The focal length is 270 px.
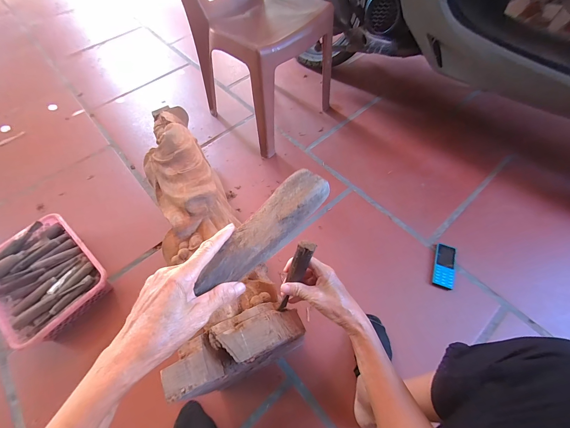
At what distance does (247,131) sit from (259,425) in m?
0.912

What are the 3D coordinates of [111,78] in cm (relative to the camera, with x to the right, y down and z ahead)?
(-82.8, -64.8, 127.2)

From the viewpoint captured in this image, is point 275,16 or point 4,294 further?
point 275,16

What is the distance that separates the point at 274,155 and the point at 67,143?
0.832 metres

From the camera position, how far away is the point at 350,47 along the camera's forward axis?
104.0cm

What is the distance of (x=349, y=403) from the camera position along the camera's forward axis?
0.577 m

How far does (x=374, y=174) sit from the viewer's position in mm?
973

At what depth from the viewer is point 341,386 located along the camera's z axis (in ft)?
1.944

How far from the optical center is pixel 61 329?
2.243ft

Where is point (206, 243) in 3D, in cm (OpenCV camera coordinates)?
(-8.7, 3.2, 29.6)

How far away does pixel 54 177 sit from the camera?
96.5 centimetres

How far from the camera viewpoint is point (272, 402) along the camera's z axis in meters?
0.607

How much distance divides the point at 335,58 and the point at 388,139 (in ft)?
1.495

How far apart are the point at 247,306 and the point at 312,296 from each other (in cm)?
12.2

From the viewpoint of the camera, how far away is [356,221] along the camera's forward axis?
84.9cm

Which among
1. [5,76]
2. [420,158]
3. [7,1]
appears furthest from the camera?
[7,1]

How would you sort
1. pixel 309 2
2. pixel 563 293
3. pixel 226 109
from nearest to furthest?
pixel 563 293 < pixel 309 2 < pixel 226 109

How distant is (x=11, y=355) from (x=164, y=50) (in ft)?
4.636

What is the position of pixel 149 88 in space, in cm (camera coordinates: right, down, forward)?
(-62.5, -57.8, 123.0)

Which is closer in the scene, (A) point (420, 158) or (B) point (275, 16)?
(B) point (275, 16)

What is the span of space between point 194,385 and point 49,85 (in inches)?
63.48

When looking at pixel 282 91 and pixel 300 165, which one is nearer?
pixel 300 165

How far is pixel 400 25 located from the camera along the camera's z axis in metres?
0.827
